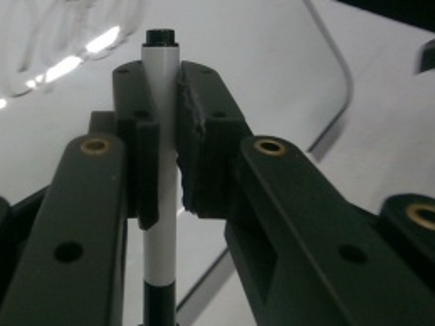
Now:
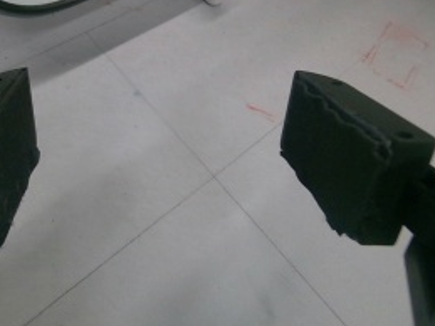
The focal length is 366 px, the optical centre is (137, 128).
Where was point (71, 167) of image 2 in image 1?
out of view
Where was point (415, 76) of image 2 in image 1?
out of view
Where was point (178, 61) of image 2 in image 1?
out of view
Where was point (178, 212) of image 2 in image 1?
out of view
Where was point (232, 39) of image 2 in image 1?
out of view
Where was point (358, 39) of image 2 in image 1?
out of view
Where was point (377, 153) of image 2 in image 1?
on the gripper
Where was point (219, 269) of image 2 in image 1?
out of view
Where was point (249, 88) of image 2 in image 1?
out of view
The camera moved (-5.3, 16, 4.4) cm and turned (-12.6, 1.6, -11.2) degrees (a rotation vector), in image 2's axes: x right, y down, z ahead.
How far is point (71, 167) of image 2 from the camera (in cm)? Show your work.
Same point in image 1: out of view, so can't triangulate
Depth ≈ 14.3 cm
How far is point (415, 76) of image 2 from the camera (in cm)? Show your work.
Same point in image 1: out of view, so can't triangulate
Depth ≈ 19.1 cm
